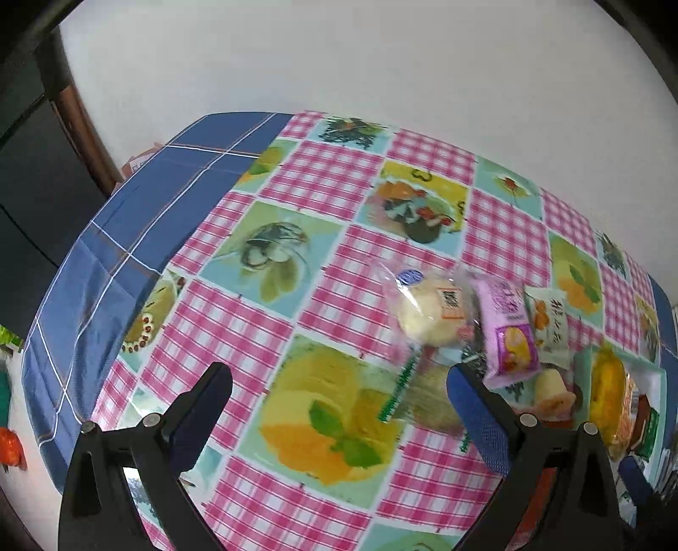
distance camera the round greenish cake at (428, 403)
A: 86 mm B: 346 mm C: 43 mm D: 173 mm
D
Check whether the distance from the camera to the purple packet at (508, 335) is below 100 mm.
A: Yes B: No
B
For my depth test, please say which of the surface at (289, 387) and the surface at (121, 246) is the farther object.
A: the surface at (121, 246) B: the surface at (289, 387)
A
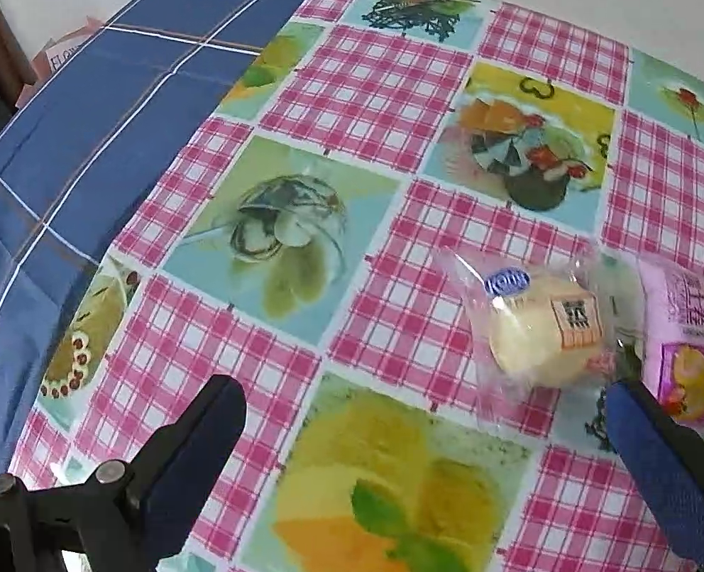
distance camera the purple packet at (688, 344)
A: 173 mm B: 245 mm C: 496 mm D: 349 mm
A
Check whether the distance from the camera to the surface at (93, 182) is below 100 mm.
A: No B: Yes
A
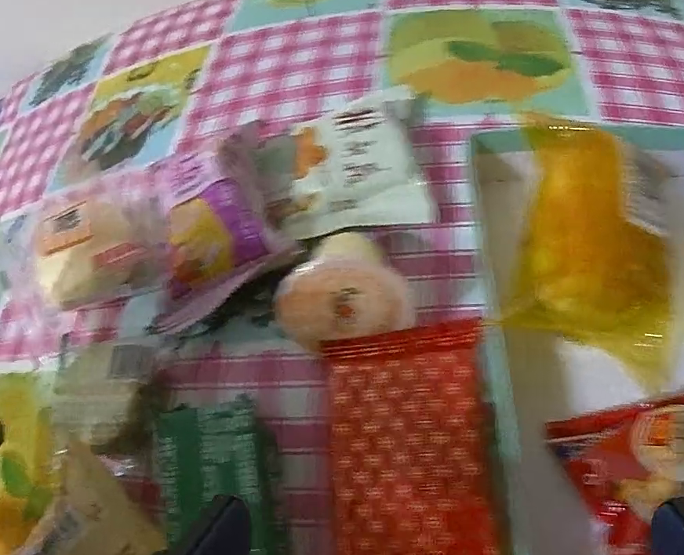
distance camera the red packet at (415, 495)
A: 145 mm B: 74 mm
A
Check whether the distance from the camera to the surface at (664, 96) is below 380 mm.
A: Yes B: No
A
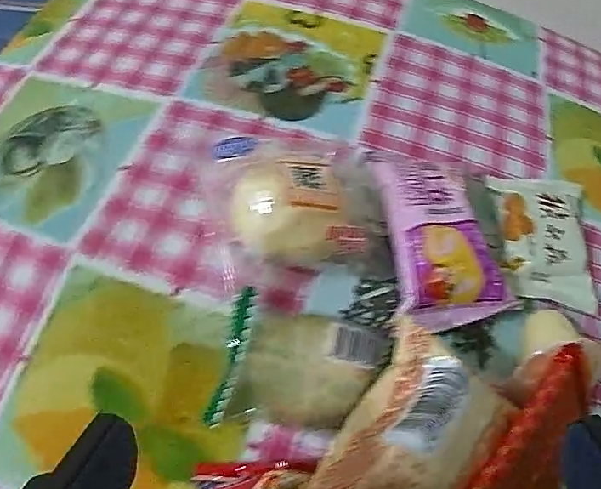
distance camera the surface at (376, 142)
A: 321 mm B: 692 mm
A
Check whether the distance from the camera to the surface at (383, 289) is below 100 mm.
A: Yes B: No
B
